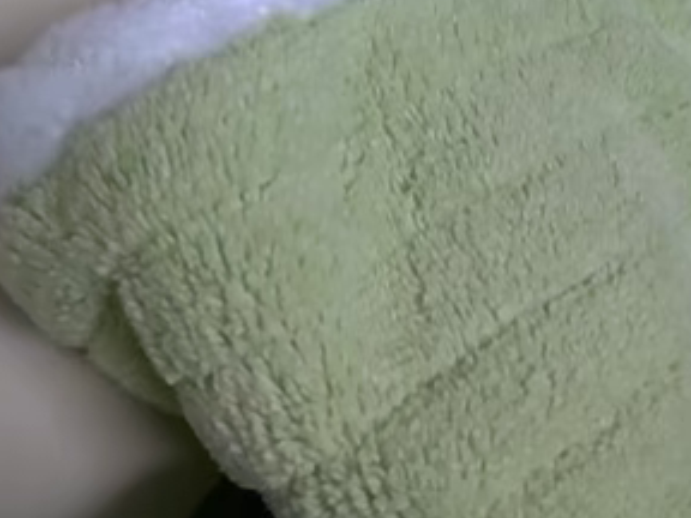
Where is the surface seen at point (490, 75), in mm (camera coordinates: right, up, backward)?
(19, 24, -125)

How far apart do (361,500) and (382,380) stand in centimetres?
1.5

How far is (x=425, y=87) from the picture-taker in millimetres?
120

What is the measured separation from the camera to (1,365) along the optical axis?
11.4 cm

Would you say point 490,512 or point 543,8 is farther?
point 543,8

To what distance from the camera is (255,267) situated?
101 mm

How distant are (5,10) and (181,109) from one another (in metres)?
0.04

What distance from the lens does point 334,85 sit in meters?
0.11

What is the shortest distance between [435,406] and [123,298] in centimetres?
3.4

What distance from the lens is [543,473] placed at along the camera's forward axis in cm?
10.2

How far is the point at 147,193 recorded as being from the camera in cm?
10.0

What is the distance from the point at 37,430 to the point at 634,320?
0.07 m

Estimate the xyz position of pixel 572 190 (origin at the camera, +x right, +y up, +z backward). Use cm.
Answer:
(3.0, 0.9, -12.3)

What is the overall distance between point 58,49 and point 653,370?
0.256ft

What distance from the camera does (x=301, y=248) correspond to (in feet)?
0.34

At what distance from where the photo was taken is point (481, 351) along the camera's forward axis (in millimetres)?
107

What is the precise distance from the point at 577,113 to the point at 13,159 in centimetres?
7.0

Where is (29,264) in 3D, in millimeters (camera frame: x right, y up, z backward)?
(-32, -1, -105)

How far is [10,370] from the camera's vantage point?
0.375ft
